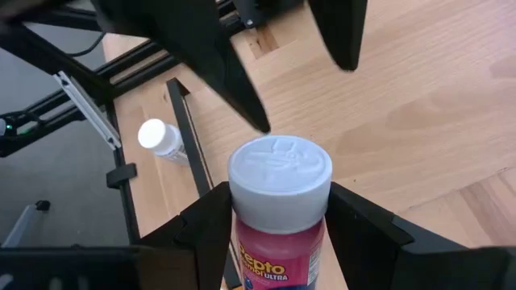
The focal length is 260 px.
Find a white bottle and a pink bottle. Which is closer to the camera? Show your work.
White bottle: at (160, 139), depth ≈ 35.2 cm
Pink bottle: at (280, 164), depth ≈ 9.2 cm
Compare the depths: 9.2 < 35.2
Closer: pink bottle
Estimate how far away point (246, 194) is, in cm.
8.5
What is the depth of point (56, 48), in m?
0.40
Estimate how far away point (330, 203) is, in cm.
9.5
